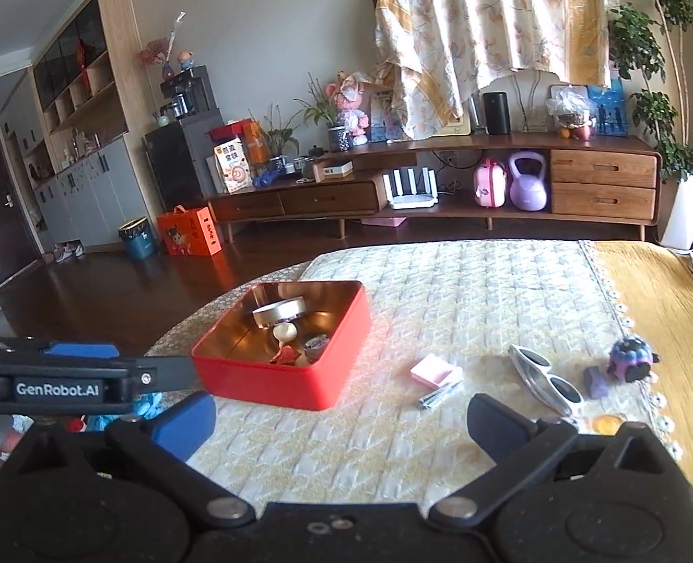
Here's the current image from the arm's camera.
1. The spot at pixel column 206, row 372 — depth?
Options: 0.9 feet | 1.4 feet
1.4 feet
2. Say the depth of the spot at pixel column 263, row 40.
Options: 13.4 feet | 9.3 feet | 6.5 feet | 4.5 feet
6.5 feet
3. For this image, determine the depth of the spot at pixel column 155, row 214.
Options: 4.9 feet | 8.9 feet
8.9 feet
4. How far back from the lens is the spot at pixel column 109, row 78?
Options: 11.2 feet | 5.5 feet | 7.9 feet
7.9 feet
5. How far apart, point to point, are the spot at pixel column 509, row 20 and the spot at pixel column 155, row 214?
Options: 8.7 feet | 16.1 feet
8.7 feet
